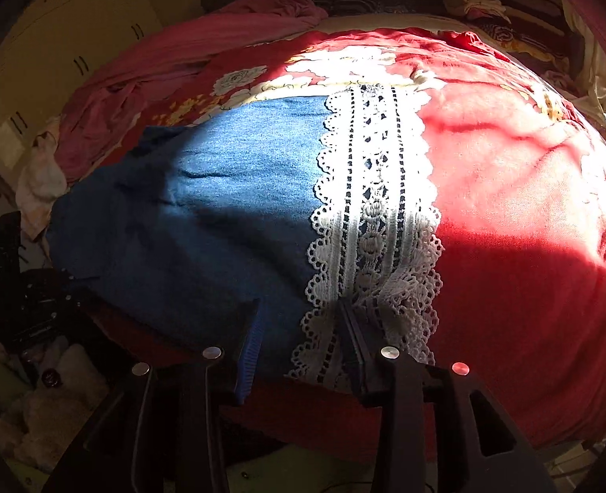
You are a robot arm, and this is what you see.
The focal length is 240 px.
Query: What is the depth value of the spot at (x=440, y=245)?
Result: Somewhere near 4.3 inches.
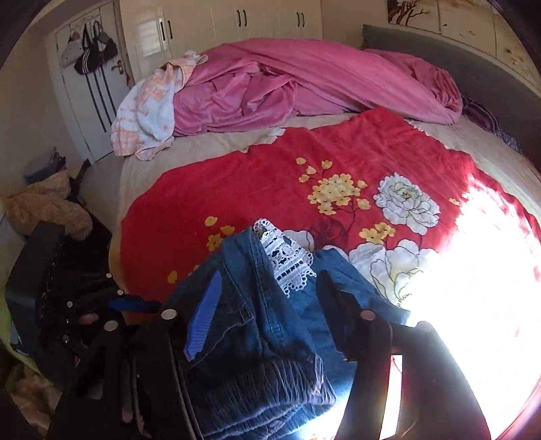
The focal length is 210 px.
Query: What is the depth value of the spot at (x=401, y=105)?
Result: Somewhere near 20.5 inches.
